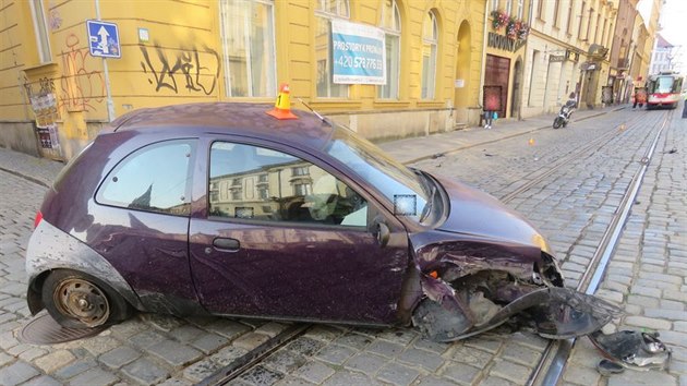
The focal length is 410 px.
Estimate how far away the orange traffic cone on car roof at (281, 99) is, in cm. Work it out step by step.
Edges: (283, 83), (283, 119)
Actual size ≈ 26.2 cm
Size in pixels = 119 − 83 = 36 px
Depth = focal length × actual size ÷ size in pixels = 410 × 26.2 ÷ 36 = 298.4 cm
